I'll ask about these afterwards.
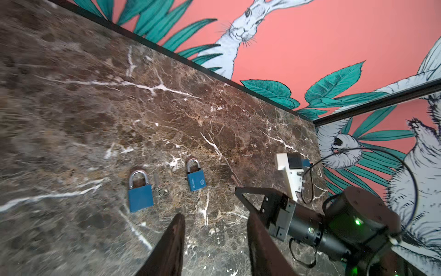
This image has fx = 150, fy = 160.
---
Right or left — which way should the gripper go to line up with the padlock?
left

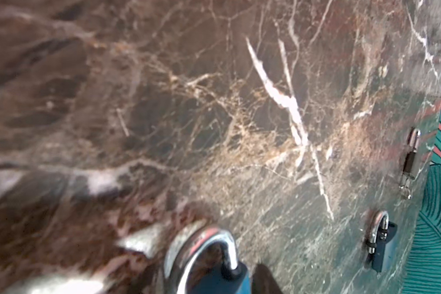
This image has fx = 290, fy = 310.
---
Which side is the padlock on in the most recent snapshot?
right

